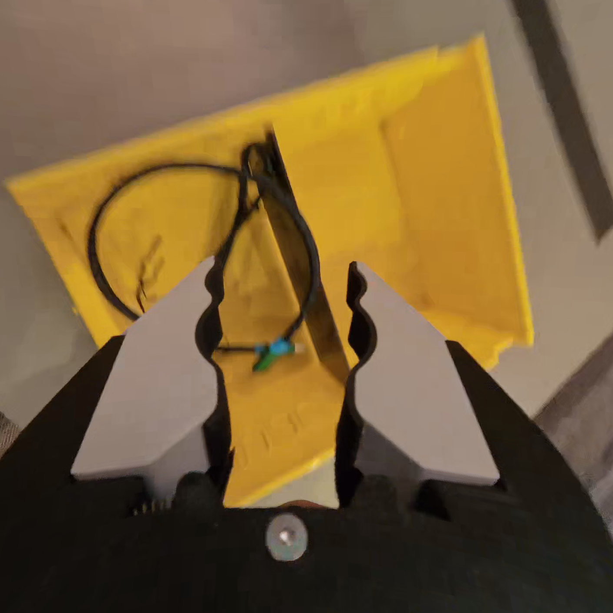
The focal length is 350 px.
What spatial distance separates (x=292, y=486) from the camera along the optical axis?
35.3cm

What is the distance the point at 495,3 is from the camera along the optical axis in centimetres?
33.8

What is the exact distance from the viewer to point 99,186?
19.0 centimetres

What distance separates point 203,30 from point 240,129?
141mm

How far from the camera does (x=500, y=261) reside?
0.274 m

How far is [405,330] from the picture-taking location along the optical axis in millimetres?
97

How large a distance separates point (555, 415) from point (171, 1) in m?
1.855

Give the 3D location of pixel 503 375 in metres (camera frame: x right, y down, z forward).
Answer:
(0.228, 0.079, 0.428)

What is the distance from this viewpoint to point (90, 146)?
0.242 meters

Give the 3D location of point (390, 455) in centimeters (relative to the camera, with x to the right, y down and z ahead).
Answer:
(1.6, 2.8, 6.8)

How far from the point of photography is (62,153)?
237mm

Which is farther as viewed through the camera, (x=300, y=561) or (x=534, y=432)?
(x=534, y=432)

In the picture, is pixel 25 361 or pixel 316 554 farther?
pixel 25 361

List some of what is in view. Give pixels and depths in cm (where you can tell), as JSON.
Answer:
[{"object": "black divider", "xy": [297, 243]}, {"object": "yellow tray", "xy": [432, 195], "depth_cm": 30.2}, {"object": "coiled black cable", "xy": [101, 212]}]

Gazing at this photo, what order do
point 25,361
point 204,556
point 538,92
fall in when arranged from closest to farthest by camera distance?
point 204,556
point 25,361
point 538,92

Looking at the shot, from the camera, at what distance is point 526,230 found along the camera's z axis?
1.320 feet

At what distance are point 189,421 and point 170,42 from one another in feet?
0.963

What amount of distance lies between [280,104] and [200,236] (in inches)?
5.05
